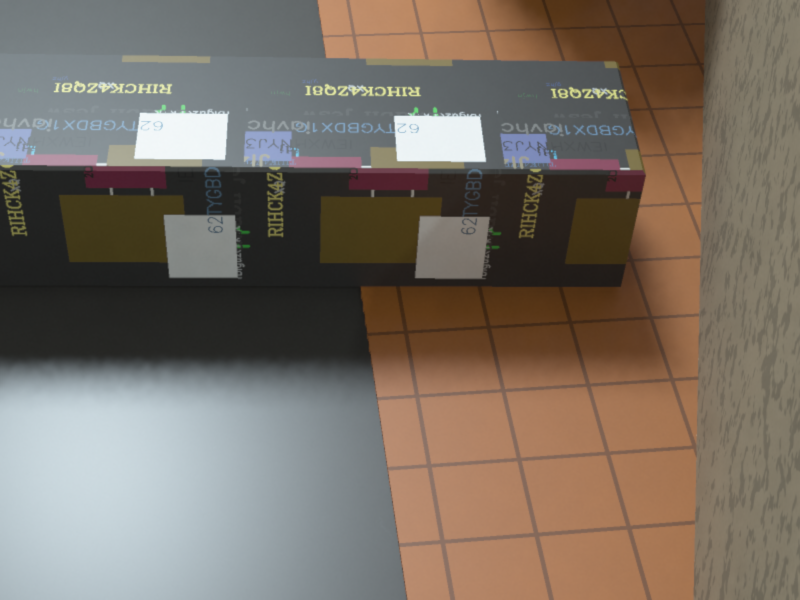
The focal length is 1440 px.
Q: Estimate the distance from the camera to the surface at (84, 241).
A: 0.335 metres
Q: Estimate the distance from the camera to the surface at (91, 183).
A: 0.322 metres
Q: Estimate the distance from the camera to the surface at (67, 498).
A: 0.304 metres
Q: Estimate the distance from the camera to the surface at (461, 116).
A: 0.338 metres
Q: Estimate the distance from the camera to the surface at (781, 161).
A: 0.266 metres
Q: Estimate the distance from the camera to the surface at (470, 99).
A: 0.343 metres
